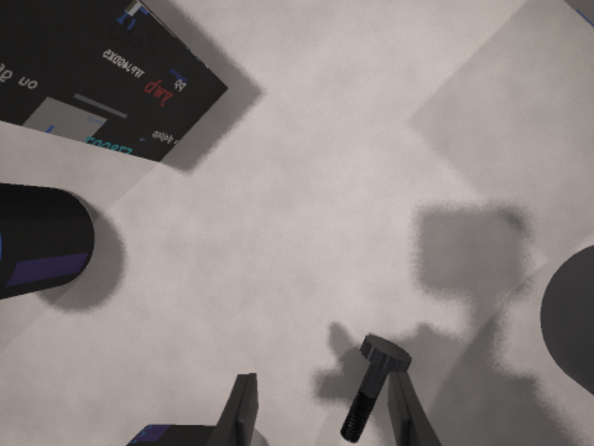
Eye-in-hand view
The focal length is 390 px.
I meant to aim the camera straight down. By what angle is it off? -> 10 deg.
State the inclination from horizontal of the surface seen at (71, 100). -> 90 deg.
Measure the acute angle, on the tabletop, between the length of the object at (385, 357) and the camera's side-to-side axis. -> 67 deg.
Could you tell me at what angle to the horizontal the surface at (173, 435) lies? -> 90 deg.
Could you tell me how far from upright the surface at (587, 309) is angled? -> 0 deg.
